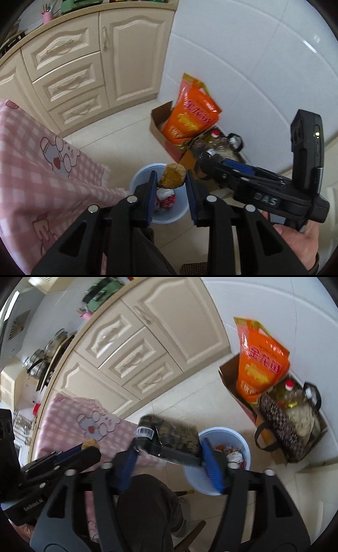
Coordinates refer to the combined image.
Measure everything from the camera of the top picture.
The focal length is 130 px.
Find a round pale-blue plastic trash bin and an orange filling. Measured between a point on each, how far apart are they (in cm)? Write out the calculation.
Round pale-blue plastic trash bin: pixel (137, 180), depth ≈ 50.2 cm
Orange filling: pixel (172, 175), depth ≈ 11.7 cm
Difference across the image ≈ 18.3 cm
Depth difference = 50.2 − 11.7 = 38.5 cm
Distance = √(difference across the image² + depth difference²) = √(18.3² + 38.5²) = 42.6 cm
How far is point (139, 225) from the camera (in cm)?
6.4
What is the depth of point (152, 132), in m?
0.875
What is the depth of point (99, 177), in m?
0.315
